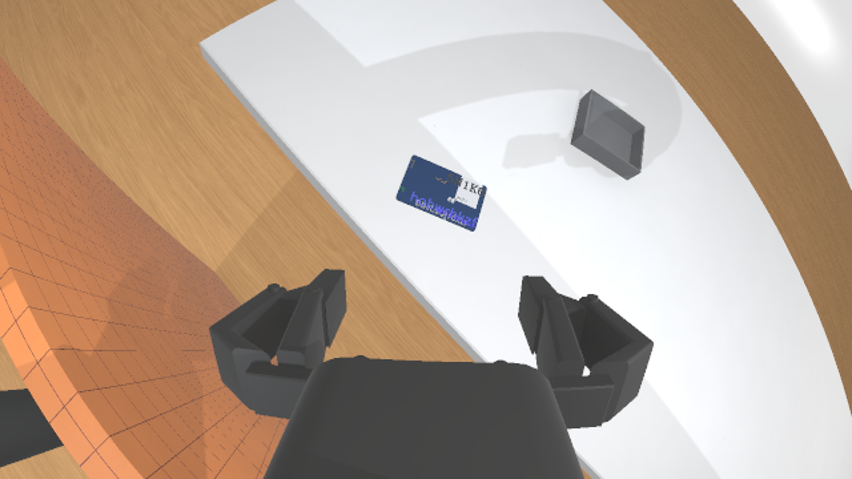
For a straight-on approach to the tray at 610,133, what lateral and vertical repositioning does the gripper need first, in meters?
Shift it 0.235 m right and 0.061 m up.

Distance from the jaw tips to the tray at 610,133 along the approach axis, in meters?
Approx. 0.372 m.

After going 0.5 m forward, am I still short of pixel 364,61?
No.

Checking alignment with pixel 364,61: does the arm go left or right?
Left for pixel 364,61.

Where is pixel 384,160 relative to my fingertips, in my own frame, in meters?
The move is 0.052 m left, 0.029 m up and 0.250 m forward.

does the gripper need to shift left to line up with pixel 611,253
No.

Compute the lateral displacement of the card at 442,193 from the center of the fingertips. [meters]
Close to 0.006 m right.

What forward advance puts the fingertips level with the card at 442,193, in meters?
Approx. 0.249 m.

